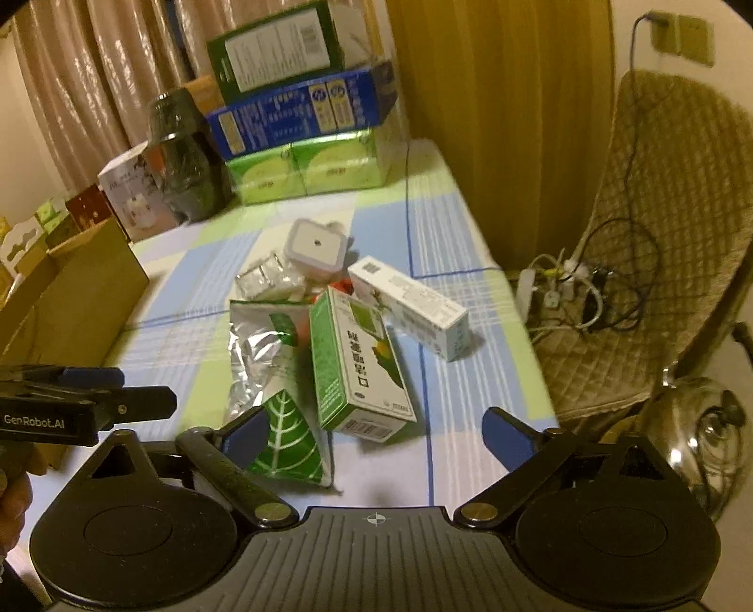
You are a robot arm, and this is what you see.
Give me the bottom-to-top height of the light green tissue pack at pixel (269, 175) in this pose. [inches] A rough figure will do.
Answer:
3 in.
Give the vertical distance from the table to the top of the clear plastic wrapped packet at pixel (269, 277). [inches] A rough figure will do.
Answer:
2 in.
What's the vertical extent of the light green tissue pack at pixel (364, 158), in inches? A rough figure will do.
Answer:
3 in.
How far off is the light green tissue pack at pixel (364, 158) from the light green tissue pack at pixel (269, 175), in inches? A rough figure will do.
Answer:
7 in.
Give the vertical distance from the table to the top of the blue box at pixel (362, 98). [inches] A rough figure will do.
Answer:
7 in.
